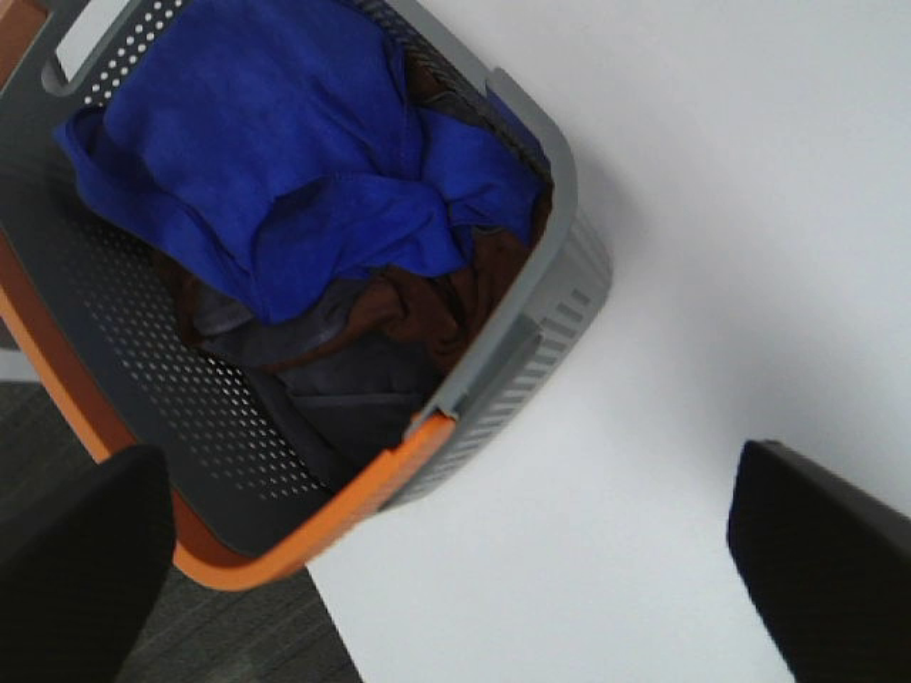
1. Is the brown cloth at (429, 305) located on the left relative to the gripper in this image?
yes
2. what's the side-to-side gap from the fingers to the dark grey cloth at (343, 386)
Close to 6 cm left.
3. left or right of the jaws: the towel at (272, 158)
Confirmed: left.
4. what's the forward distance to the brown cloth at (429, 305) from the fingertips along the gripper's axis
33 cm ahead.
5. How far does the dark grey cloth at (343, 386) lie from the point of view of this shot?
About 45 cm from the camera.
